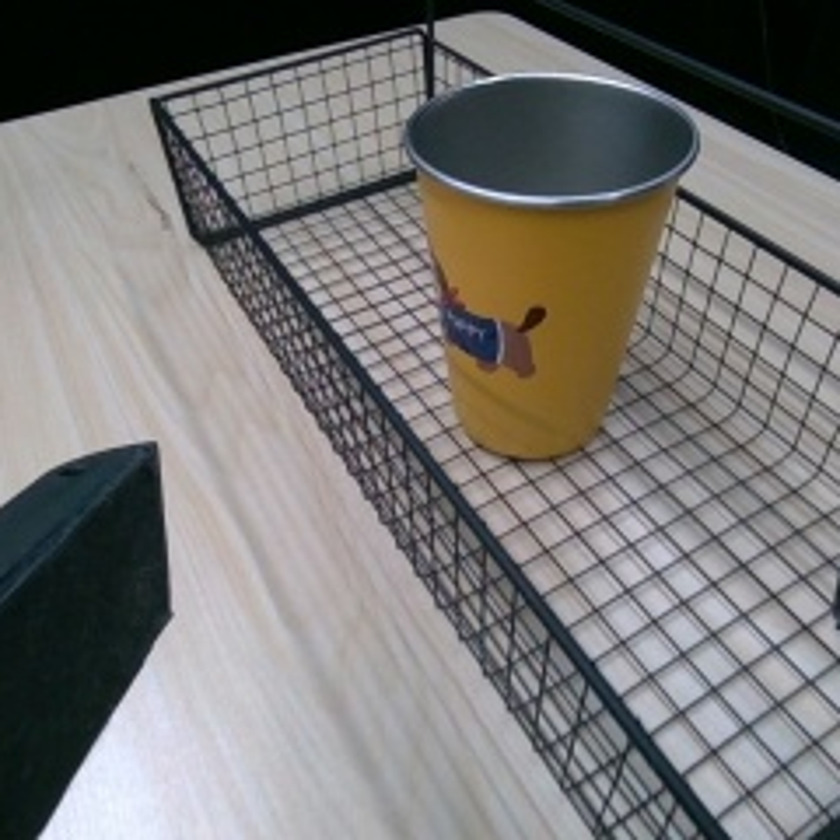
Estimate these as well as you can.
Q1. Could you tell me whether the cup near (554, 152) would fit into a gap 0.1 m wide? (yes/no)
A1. yes

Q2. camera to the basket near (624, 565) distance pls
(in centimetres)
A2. 25.2 cm

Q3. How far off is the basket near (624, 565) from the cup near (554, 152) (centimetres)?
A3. 14.5 cm

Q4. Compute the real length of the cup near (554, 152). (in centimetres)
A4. 12.1 cm

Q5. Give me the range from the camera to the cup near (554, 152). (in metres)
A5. 0.267 m

